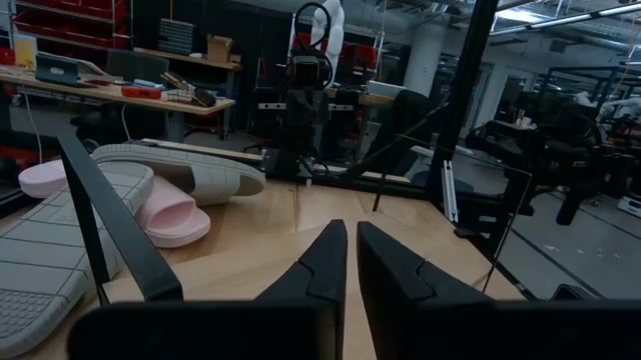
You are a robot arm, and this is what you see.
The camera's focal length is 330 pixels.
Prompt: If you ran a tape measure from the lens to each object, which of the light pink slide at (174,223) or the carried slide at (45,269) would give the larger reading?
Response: The light pink slide.

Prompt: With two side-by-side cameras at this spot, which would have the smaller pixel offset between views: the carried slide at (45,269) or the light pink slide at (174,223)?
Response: The light pink slide.

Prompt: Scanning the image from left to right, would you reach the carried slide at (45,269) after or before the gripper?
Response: Before.

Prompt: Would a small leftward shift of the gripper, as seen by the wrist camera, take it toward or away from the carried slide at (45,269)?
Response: Toward.

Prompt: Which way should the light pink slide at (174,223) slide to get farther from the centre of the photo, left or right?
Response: Left.

